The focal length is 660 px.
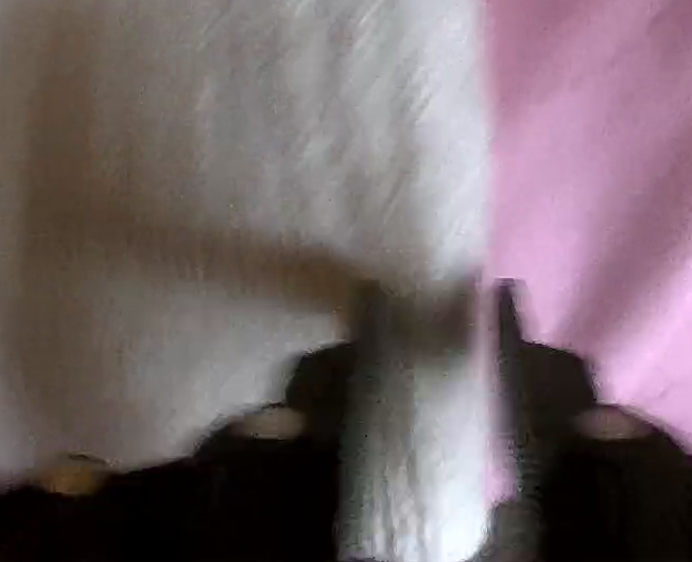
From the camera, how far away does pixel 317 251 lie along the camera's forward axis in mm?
172

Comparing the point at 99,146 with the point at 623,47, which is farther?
the point at 99,146

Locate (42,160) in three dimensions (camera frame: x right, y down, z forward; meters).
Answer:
(-0.114, -0.039, 0.226)

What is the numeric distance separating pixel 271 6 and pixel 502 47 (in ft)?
0.251

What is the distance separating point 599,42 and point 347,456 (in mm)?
135

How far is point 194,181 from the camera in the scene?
19.4cm

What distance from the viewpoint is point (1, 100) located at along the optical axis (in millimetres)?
246

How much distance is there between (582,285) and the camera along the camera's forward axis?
157 mm

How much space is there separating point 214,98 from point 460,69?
0.077 metres

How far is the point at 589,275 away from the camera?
157mm

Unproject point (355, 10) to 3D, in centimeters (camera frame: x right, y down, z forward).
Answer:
(0.2, -8.0, 18.5)

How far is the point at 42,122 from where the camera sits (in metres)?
0.231

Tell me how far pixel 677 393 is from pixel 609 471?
0.098m

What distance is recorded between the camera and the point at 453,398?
14.9 centimetres

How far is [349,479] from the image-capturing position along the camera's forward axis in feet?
0.276

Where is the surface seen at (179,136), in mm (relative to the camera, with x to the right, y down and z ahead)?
(-53, -44, 200)

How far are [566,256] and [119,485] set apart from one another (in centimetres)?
12.0

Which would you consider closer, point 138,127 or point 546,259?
point 546,259

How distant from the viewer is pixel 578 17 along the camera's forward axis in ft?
0.545

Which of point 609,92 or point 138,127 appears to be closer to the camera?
point 609,92

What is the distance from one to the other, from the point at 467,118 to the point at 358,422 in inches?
4.11
